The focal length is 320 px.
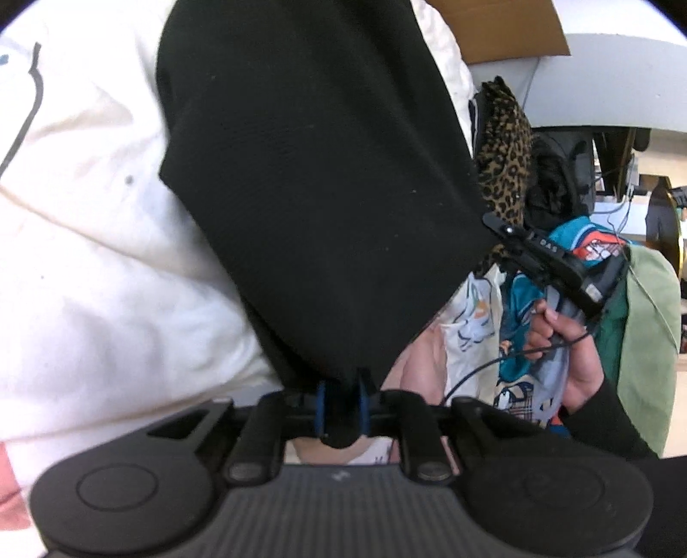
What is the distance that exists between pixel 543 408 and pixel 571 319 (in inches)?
4.70

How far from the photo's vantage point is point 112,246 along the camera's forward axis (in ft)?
0.33

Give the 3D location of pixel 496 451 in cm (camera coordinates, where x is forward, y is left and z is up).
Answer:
(6.1, -3.7, -3.6)

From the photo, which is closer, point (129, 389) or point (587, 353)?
point (129, 389)

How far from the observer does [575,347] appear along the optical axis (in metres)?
0.28

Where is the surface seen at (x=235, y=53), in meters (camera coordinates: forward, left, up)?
(0.103, 0.046, 0.109)

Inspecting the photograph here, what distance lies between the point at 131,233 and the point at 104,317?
0.04 metres

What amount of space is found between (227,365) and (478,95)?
491 millimetres

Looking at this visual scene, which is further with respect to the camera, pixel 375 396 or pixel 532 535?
pixel 375 396

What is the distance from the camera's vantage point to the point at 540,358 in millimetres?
318

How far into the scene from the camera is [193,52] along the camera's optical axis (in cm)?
9.5

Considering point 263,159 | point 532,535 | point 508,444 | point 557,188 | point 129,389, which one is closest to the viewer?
point 532,535

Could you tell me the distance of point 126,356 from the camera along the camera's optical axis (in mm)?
101

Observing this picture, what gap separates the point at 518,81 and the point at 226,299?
620 millimetres

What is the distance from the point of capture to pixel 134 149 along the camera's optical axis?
0.10 m

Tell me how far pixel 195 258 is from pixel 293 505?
4.38 inches

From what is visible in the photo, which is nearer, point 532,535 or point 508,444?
point 532,535

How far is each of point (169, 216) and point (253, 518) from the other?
11.7 centimetres

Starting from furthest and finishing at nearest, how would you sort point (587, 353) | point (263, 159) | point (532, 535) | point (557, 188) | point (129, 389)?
point (557, 188), point (587, 353), point (263, 159), point (129, 389), point (532, 535)

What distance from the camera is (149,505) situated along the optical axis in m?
0.04

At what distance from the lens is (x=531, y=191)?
54.6cm

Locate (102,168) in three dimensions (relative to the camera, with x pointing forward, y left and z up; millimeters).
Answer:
(94, 96, 53)

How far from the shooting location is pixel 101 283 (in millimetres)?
97
